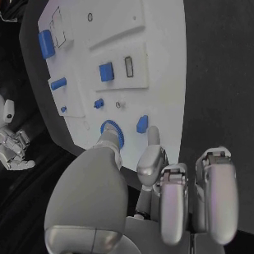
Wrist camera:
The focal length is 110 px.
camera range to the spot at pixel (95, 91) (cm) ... 22.9
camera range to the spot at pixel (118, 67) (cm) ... 16.8
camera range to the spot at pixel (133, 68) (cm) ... 15.6
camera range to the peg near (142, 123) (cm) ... 16.9
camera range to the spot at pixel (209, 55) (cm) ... 10.3
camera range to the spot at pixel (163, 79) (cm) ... 14.5
